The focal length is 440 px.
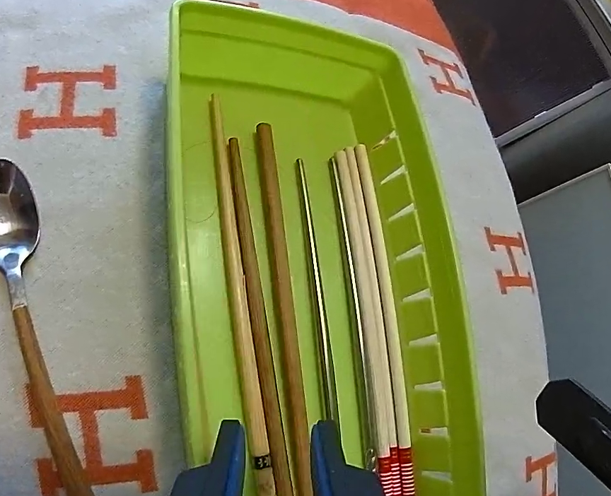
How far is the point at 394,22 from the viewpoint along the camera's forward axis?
30.4 cm

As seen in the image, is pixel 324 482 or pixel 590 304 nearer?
pixel 324 482

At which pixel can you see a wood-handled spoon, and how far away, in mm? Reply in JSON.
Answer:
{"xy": [6, 215], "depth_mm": 136}

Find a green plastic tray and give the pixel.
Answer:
[190,144]

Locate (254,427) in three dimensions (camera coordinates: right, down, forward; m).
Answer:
(-0.019, 0.068, 0.155)

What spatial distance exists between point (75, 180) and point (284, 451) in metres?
0.140

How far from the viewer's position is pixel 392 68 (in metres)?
0.211

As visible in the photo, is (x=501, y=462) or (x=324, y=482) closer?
(x=324, y=482)

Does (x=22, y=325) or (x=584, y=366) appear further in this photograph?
(x=584, y=366)

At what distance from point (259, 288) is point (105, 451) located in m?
0.089

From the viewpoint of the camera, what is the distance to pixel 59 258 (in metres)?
0.149

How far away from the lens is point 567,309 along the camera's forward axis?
1.799 ft

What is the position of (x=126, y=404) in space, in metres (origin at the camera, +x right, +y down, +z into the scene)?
(-0.066, 0.056, 0.143)

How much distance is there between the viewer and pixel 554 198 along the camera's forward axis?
579 mm

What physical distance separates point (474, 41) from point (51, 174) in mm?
736

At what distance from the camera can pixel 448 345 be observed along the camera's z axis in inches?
6.84

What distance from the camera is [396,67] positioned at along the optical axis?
0.210 m

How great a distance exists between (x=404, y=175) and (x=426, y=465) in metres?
0.134

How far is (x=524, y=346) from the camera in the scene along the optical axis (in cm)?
25.2
